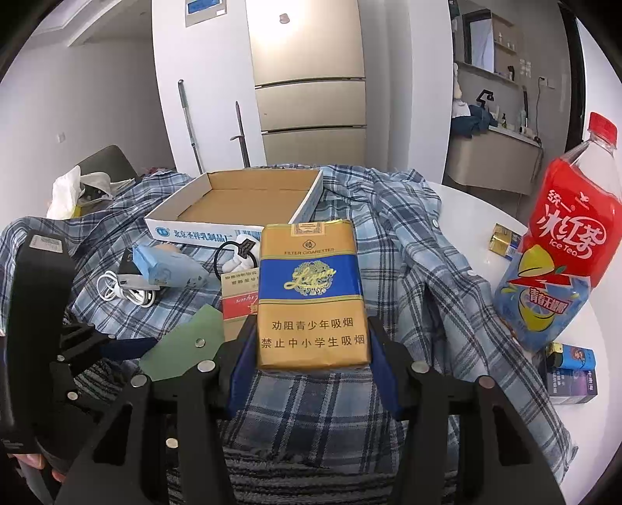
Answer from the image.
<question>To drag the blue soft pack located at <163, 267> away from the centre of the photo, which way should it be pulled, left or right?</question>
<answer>Left</answer>
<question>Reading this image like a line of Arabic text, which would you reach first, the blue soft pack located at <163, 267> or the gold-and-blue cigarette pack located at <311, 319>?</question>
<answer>The gold-and-blue cigarette pack</answer>
